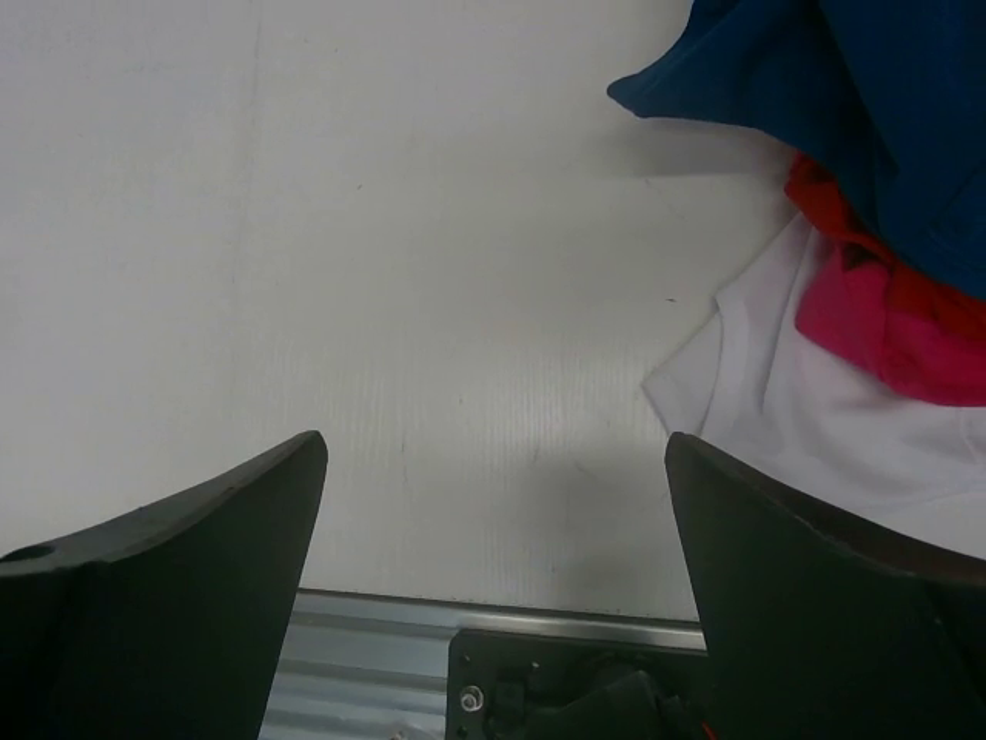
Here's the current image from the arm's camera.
[request] Which side of the pink t-shirt at (911, 336) do I nudge, right or left, so it ends up closer to the middle of the image?
[reply] Right.
[request] Is the red t-shirt at (828, 195) farther from the right or left edge of the photo?
[reply] Left.
